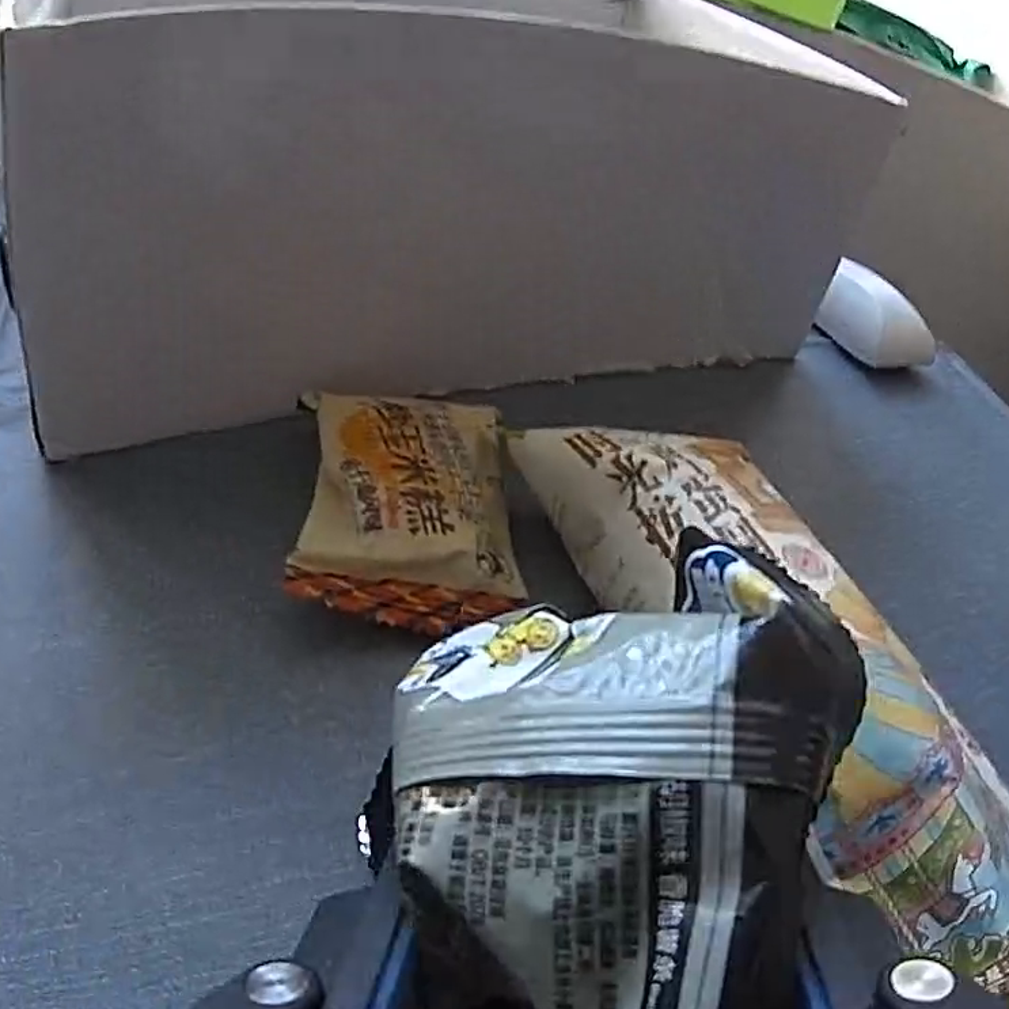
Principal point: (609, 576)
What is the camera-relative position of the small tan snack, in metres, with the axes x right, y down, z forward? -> -0.045, -0.022, 0.189
